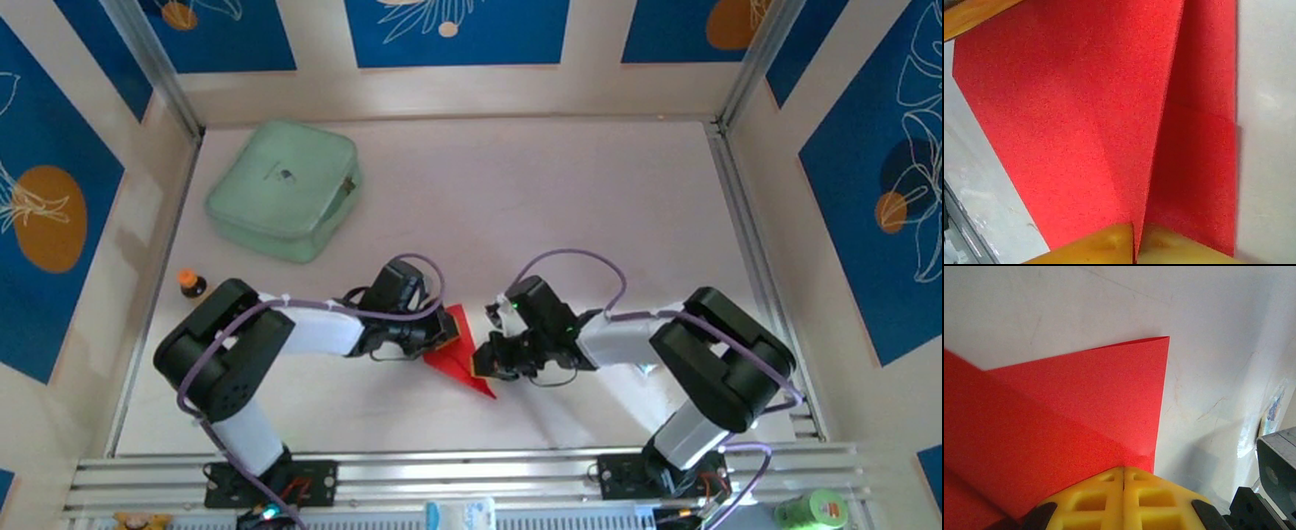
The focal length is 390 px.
Tell me whether the hand should shift up or down, as the wrist camera sees it, to point at the sheet seen at (1112, 95).
Up.
